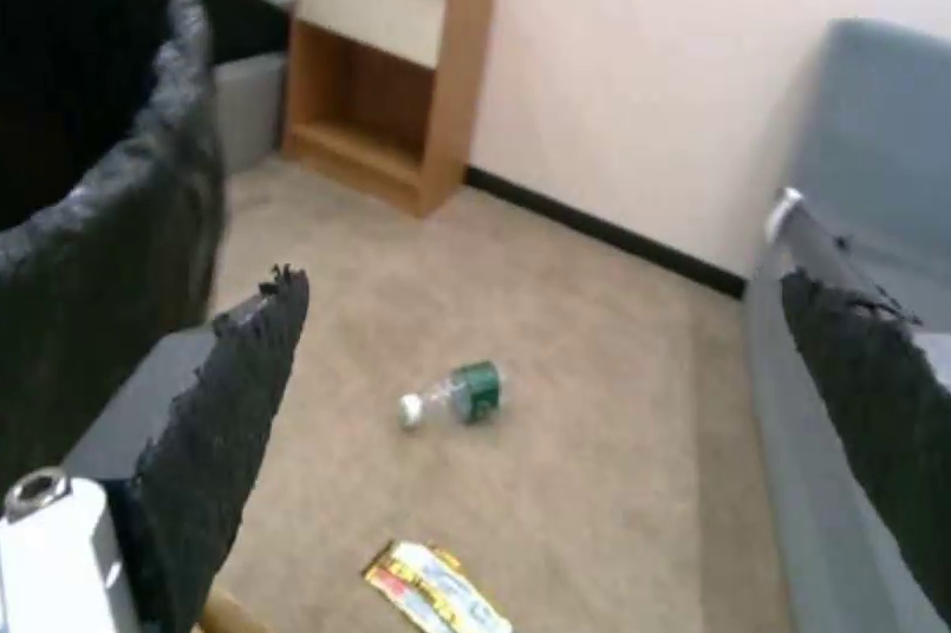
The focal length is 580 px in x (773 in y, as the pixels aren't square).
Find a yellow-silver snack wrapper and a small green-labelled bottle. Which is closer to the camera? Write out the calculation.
Yellow-silver snack wrapper: at (442, 601), depth ≈ 61.7 cm
Small green-labelled bottle: at (458, 396), depth ≈ 84.5 cm
Depths: 61.7 < 84.5
Answer: yellow-silver snack wrapper
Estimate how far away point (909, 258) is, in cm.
91.7
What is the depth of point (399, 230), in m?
1.34
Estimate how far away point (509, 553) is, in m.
0.71
